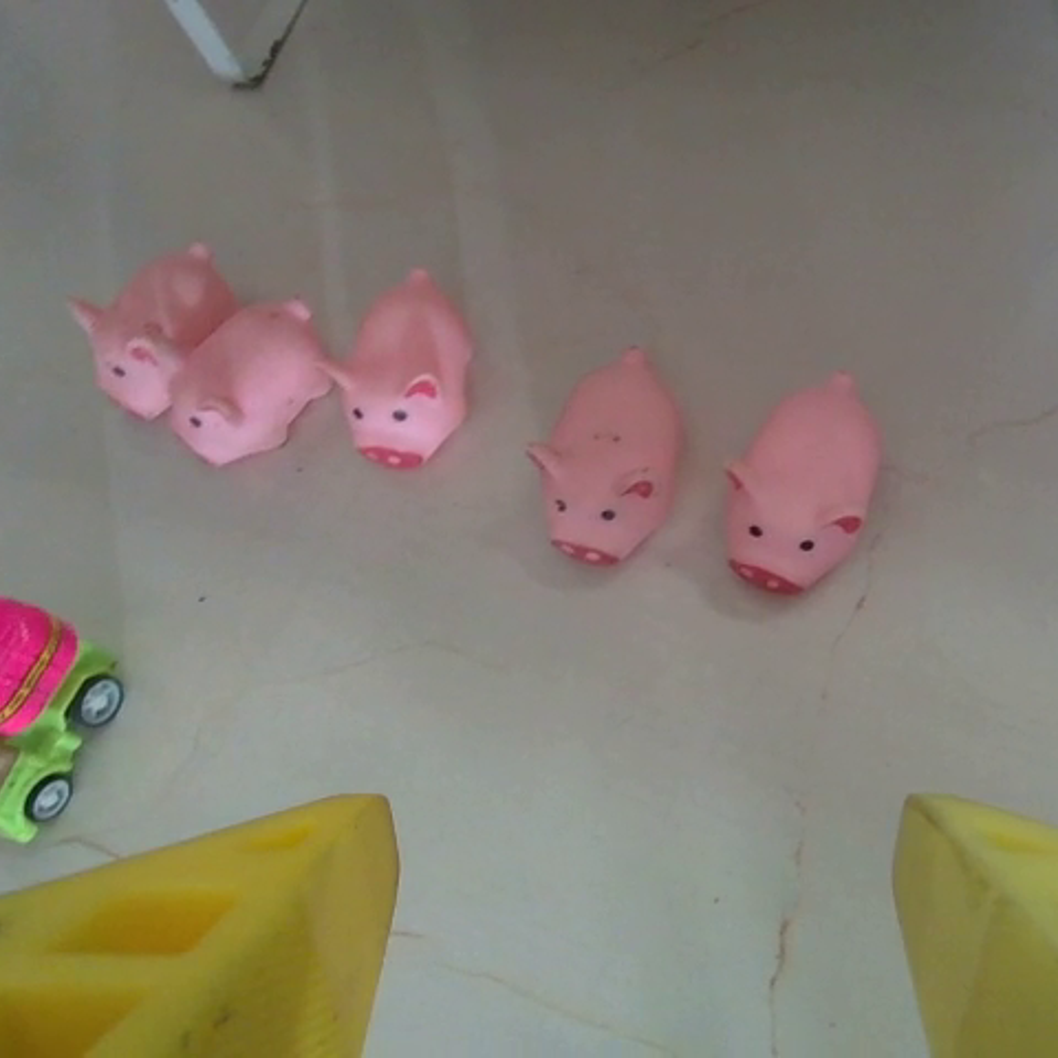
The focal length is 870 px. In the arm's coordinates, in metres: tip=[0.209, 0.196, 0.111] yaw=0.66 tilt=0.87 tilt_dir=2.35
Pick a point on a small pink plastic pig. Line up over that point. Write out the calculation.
Small pink plastic pig: at (607, 461)
Going straight down, the gripper lands at: (707, 862)
Offset right in the image ≈ -0.020 m
Offset up in the image ≈ 0.084 m
Image right, in the arm's axes = (cos(yaw), sin(yaw)) = (cos(0.66), sin(0.66)) = (0.790, 0.613)
Image up, in the arm's axes = (-sin(yaw), cos(yaw)) = (-0.613, 0.790)
Move = offset right × image right + offset up × image up = -0.020 × (0.790, 0.613) + 0.084 × (-0.613, 0.790) = (-0.067, 0.054) m
New position = tip + move = (0.209, 0.196) + (-0.067, 0.054) = (0.142, 0.250) m
Length of the move = √((-0.067)² + 0.054²) = 0.086 m
Already lined up (within 0.02 m)? 0.086 ≥ 0.02, so no
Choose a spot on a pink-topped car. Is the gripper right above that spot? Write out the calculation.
Pink-topped car: at (14, 671)
Going straight down, the gripper lands at: (707, 862)
Offset right in the image ≈ -0.153 m
Offset up in the image ≈ 0.038 m
Image right, in the arm's axes = (cos(yaw), sin(yaw)) = (cos(0.66), sin(0.66)) = (0.790, 0.613)
Image up, in the arm's axes = (-sin(yaw), cos(yaw)) = (-0.613, 0.790)
Move = offset right × image right + offset up × image up = -0.153 × (0.790, 0.613) + 0.038 × (-0.613, 0.790) = (-0.144, -0.064) m
New position = tip + move = (0.209, 0.196) + (-0.144, -0.064) = (0.065, 0.132) m
Length of the move = √((-0.144)² + (-0.064)²) = 0.158 m
Lined up (within 0.02 m)? 0.158 ≥ 0.02, so no
